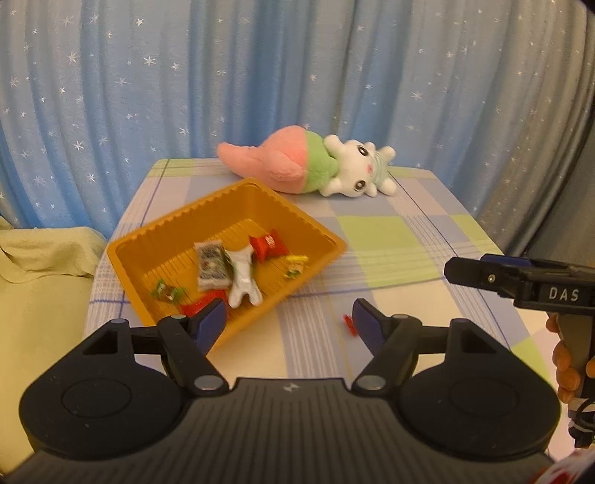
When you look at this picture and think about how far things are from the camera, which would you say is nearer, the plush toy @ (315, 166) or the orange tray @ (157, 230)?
Looks like the orange tray.
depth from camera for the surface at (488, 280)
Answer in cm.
Looks like 14.4 cm.
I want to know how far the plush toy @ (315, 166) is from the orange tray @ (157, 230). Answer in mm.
Estimated: 305 mm.
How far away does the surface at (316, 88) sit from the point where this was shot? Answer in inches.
The depth is 23.5 in.
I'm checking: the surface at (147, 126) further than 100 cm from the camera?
No
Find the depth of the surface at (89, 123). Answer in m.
The depth is 0.571 m.
